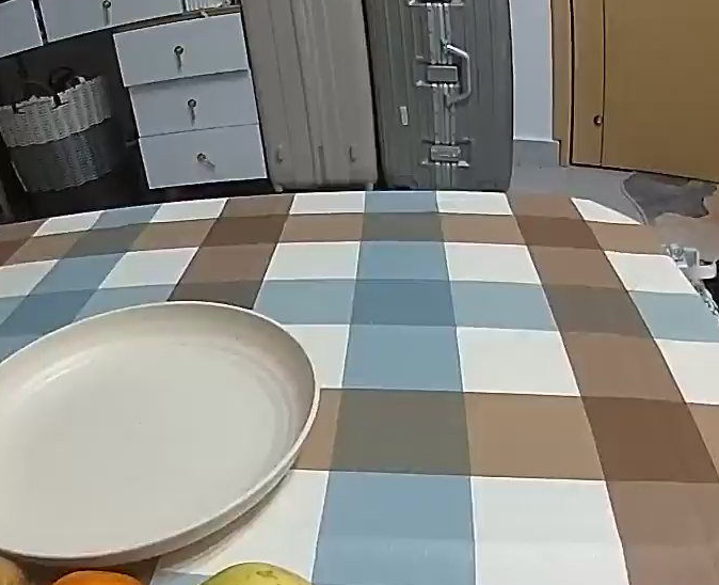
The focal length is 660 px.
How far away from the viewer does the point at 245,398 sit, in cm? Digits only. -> 33.5
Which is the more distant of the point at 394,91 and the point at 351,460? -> point at 394,91
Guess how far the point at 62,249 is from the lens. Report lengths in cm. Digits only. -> 56.8
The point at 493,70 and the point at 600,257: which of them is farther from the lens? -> point at 493,70
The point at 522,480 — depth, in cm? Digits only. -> 28.6
